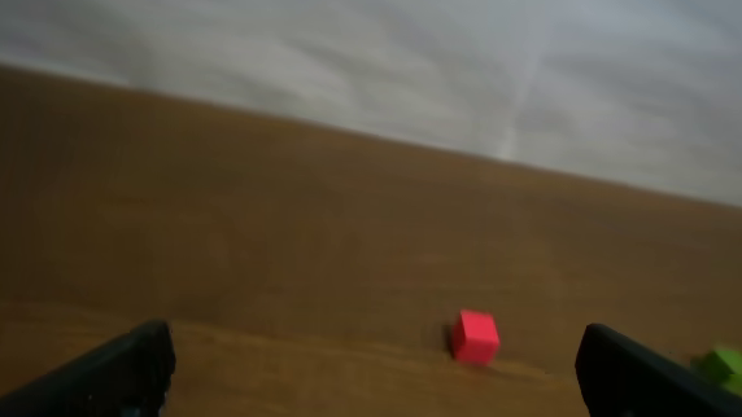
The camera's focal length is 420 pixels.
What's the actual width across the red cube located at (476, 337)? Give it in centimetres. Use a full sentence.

Width-wise, the red cube located at (476, 337) comes in at 3 centimetres.

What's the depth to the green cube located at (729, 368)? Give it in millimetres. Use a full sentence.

The range from the camera to the green cube located at (729, 368) is 340 millimetres.

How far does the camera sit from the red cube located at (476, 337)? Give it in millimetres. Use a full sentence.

In this image, the depth of the red cube located at (476, 337) is roughly 305 millimetres.

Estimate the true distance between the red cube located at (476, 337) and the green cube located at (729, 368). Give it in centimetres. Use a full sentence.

The vector from the red cube located at (476, 337) to the green cube located at (729, 368) has a length of 22 centimetres.

